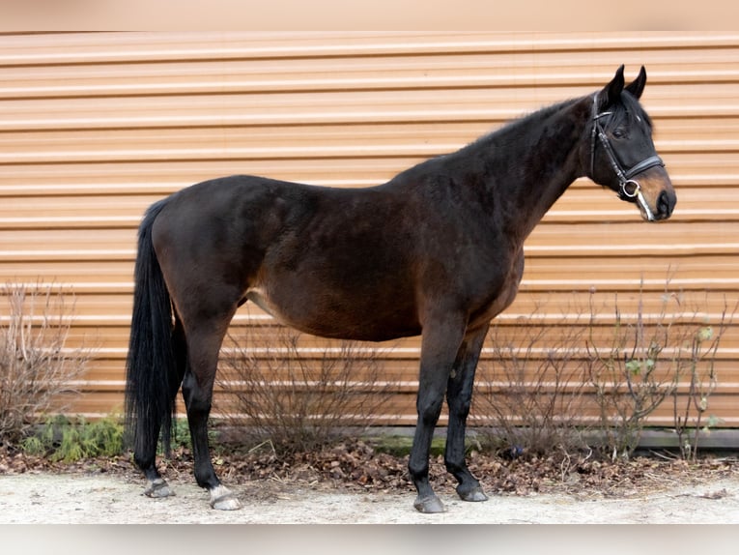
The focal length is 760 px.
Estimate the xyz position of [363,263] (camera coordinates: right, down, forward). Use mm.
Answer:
(-36, -86, 4672)

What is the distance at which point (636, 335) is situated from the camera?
18.5 ft

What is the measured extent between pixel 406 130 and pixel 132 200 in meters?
2.29

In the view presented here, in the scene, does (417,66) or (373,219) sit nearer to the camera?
(373,219)

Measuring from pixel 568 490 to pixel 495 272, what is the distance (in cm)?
163

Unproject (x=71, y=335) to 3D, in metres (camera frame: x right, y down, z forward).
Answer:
(-2.43, 0.47, 6.17)

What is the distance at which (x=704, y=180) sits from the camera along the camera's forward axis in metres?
5.88

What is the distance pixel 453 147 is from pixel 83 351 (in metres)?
3.38

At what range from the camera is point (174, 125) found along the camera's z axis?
6.15 meters

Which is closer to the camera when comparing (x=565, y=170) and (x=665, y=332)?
(x=565, y=170)

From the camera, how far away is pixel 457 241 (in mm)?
4575

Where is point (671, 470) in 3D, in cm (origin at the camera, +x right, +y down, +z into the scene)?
(219, 139, 549)

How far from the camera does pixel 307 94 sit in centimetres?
612

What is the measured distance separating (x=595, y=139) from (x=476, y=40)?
188 centimetres

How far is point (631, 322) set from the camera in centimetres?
586

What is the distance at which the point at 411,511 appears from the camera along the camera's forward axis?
4571 mm

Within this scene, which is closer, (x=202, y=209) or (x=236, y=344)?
(x=202, y=209)

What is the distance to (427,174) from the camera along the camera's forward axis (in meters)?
4.78

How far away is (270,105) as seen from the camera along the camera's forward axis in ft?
20.1

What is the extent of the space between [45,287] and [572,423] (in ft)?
14.1

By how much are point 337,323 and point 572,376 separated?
2.12 m
